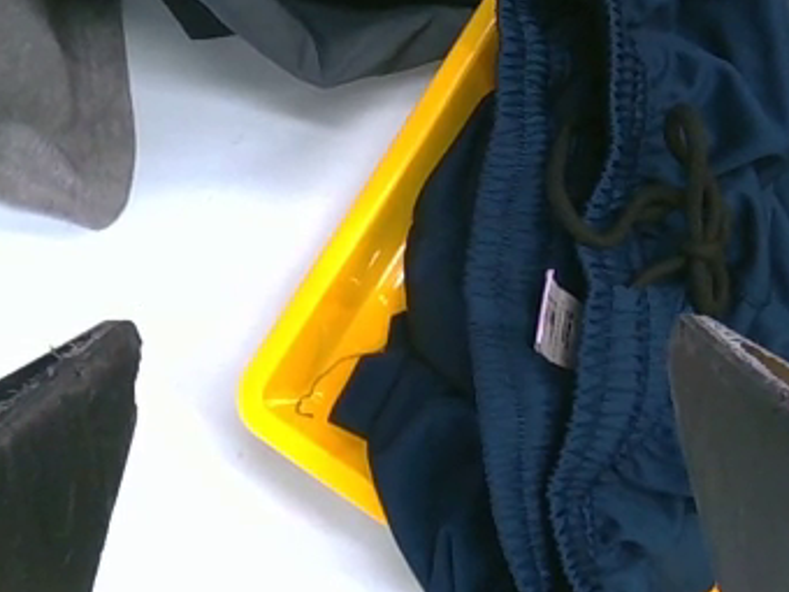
Align with the white label at column 558, row 330: left or right? Tell me briefly.
Answer:
Right.
tcp to the white label at column 558, row 330 along the approach axis, how far
Measure in mm. A rough figure will do. Tell me briefly.
Answer:
105 millimetres.
